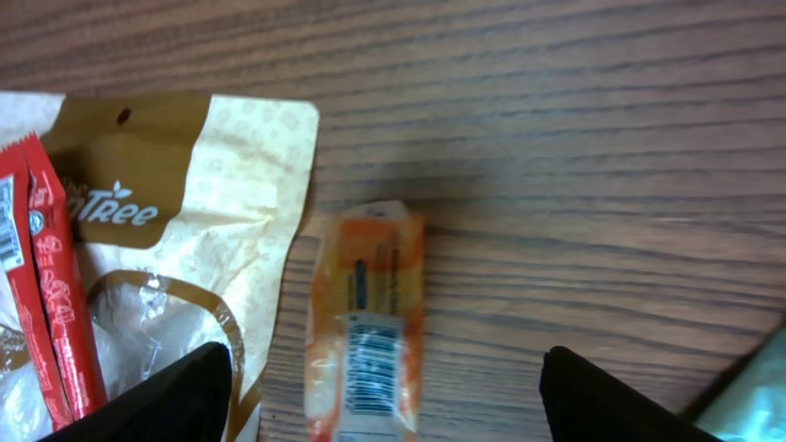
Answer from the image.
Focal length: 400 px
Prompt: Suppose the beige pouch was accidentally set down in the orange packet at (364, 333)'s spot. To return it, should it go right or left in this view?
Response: Left.

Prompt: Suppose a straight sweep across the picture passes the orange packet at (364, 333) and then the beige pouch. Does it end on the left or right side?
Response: Left.

